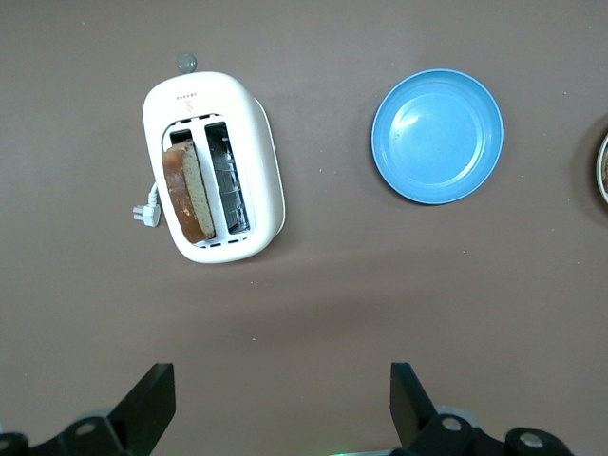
What is the camera-relative position of the toaster, in cm, with the axes x right, y down, z forward?

-11.4, -13.9, 41.3

Taking the camera as the origin, where is the slice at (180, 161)? Express it as x, y, z in cm along x right, y down, z forward.

-12.5, -7.0, 36.5

